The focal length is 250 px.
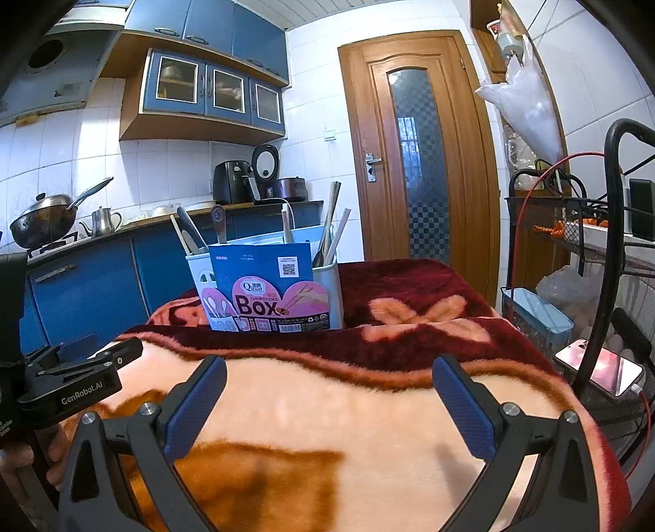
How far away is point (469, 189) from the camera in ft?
3.917

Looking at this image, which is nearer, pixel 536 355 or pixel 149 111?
pixel 536 355

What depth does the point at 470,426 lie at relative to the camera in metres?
0.068

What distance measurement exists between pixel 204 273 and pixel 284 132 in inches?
65.42

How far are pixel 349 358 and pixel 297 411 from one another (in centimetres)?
7.9

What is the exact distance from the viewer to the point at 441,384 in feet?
0.322

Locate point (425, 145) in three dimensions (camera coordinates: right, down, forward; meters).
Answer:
(0.565, -0.804, 1.215)

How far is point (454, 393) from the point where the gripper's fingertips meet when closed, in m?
0.067

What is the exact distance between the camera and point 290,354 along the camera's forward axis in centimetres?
24.5

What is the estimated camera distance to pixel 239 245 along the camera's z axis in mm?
252

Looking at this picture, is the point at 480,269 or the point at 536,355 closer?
the point at 536,355

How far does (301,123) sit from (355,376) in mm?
1781

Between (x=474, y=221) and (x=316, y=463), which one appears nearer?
(x=316, y=463)

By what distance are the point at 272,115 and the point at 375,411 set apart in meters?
1.800

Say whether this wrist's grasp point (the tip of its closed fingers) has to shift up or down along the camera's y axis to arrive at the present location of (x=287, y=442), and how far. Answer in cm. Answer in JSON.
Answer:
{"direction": "down", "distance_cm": 6.7}

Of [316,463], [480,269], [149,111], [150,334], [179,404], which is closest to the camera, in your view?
[179,404]

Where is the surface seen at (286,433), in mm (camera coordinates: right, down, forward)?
(-28, 101, 147)

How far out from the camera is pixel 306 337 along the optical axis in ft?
0.908

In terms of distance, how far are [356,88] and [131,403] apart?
69.66 inches

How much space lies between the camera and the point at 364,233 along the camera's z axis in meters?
1.544

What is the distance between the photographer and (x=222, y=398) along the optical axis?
0.183m

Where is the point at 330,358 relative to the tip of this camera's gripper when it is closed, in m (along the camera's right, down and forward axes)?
(0.001, 0.035, 0.102)

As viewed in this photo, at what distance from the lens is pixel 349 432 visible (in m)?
0.144

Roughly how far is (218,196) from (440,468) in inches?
56.63

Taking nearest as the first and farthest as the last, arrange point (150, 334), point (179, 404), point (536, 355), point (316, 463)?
point (179, 404) → point (316, 463) → point (536, 355) → point (150, 334)

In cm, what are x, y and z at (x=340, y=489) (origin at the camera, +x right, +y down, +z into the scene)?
(0.7, 11.1, 10.2)

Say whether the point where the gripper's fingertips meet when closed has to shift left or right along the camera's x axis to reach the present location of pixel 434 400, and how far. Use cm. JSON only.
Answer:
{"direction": "right", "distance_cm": 7.7}
